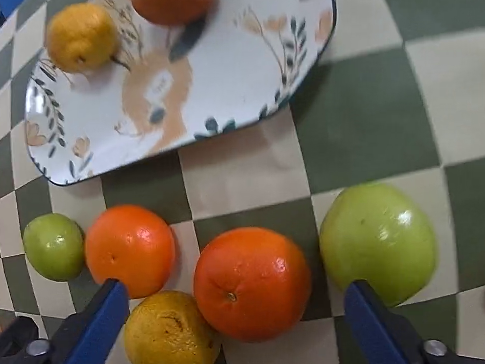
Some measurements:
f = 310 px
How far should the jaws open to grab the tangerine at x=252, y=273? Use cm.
My estimate is 5.9 cm.

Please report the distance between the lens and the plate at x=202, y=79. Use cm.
18.8 cm.

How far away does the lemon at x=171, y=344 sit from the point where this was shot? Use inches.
It's about 6.1 in away.

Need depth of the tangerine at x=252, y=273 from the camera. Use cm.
It's about 14.3 cm away.

